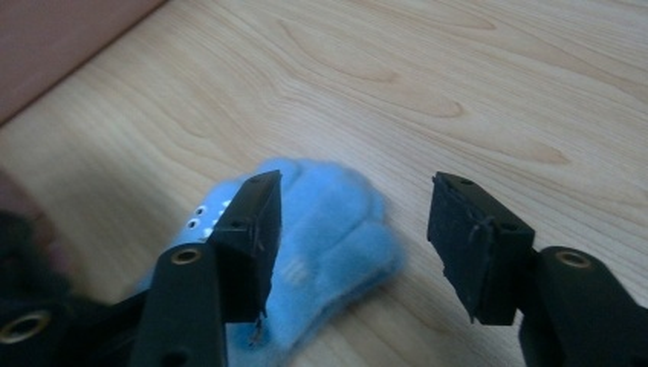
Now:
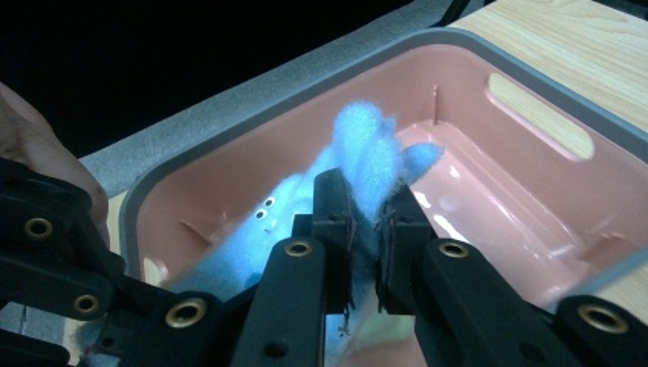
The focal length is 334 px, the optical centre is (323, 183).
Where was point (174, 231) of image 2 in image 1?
out of view
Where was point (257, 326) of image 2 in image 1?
on the gripper
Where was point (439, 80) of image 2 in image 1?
out of view
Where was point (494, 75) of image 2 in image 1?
out of view
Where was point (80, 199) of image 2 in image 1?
on the gripper
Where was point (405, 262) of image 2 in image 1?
on the gripper
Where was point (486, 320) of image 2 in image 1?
on the gripper
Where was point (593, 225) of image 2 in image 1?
out of view
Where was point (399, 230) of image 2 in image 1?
on the gripper
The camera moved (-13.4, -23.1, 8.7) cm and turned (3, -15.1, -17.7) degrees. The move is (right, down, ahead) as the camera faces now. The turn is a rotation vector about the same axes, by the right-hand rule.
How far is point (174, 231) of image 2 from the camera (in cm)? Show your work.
Same point in image 1: out of view, so can't triangulate
Depth by eye ~ 25.0 cm
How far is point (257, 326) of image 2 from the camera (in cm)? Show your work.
Same point in image 1: it moves with the camera, so can't triangulate
Depth by eye ~ 5.2 cm
